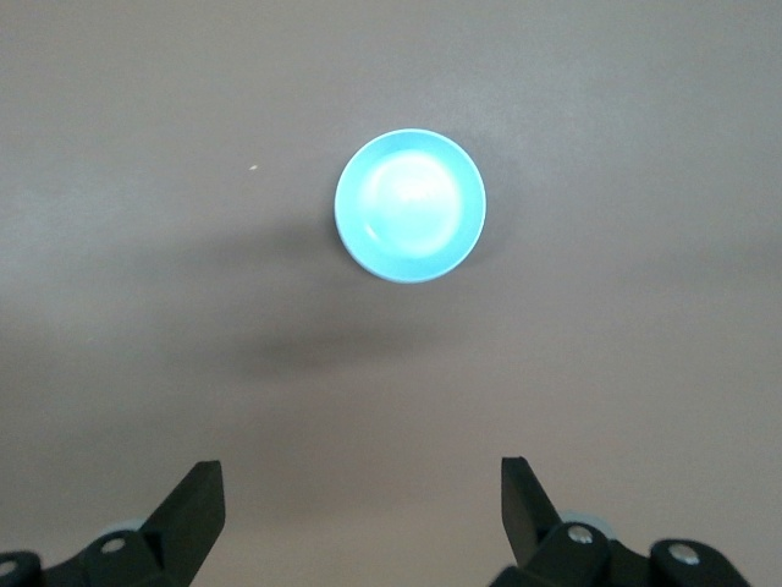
Does the TCP fall short of the blue bowl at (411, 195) after 0.1 m along its heading? Return a boolean.
Answer: True
What translation, sideways and vertical only, points the jaws at the blue bowl?
Answer: Right by 0.028 m and up by 0.118 m.
